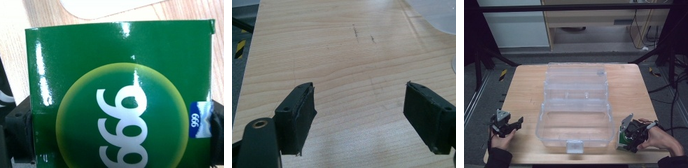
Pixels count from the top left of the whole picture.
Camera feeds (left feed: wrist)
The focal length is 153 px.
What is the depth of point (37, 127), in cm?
6.9
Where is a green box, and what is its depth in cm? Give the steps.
Location: (120, 87)
Opposite edges: (30, 95), (210, 93)
Size in pixels = sqrt((210 - 30)^2 + (95 - 93)^2) = 180 px
True size: about 7.9 cm
Depth = focal length * true size / size in pixels = 153 * 7.9 / 180 = 6.7 cm
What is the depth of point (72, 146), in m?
0.068
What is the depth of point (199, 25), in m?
0.062
